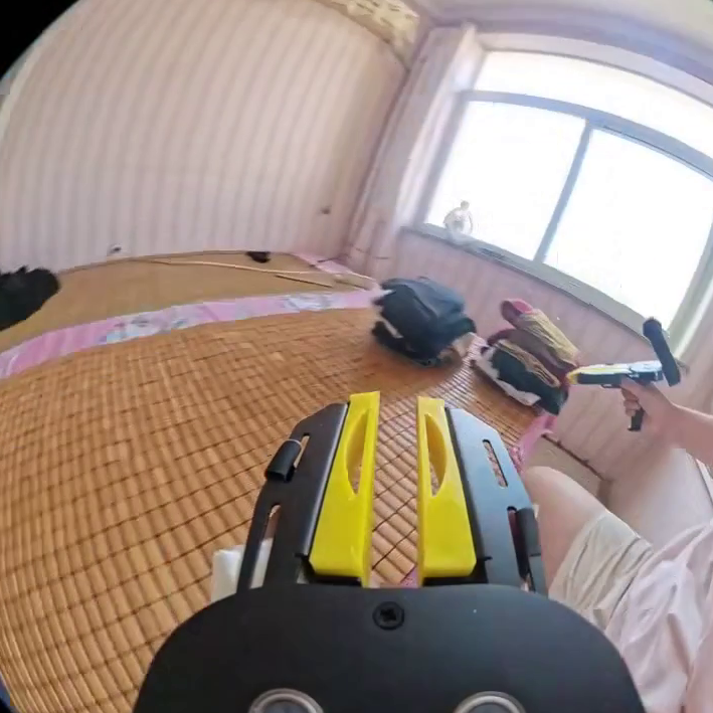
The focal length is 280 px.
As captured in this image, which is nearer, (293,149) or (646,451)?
(646,451)

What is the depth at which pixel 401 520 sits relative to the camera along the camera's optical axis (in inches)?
15.23

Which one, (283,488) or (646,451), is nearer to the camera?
(283,488)

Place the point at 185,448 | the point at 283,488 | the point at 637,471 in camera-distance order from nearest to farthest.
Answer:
the point at 283,488, the point at 185,448, the point at 637,471

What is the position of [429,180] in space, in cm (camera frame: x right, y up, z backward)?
(53.5, 143.3, -201.8)

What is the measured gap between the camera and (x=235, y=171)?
1579 millimetres

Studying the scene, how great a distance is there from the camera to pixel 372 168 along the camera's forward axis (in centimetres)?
209.1

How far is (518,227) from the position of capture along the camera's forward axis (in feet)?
5.502

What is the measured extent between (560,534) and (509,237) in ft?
6.437

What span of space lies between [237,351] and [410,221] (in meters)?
1.917

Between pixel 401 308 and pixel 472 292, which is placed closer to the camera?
pixel 401 308

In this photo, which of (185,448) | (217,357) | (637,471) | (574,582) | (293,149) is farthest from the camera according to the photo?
(293,149)

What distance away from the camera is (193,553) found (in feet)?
0.912

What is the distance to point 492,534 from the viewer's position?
5.7cm

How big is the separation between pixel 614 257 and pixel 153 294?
244.1cm

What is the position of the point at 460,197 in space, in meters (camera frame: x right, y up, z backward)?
(0.747, 1.250, -1.929)

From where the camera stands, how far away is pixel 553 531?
0.327 metres

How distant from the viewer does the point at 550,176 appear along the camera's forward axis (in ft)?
4.747

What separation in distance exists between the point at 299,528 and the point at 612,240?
2.141m

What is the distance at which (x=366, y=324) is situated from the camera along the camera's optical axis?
1101 millimetres

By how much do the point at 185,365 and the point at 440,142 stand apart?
2381 mm

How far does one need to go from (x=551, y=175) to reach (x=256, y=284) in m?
1.980

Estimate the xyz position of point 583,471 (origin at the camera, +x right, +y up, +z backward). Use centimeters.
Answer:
(151.4, -73.7, -139.4)
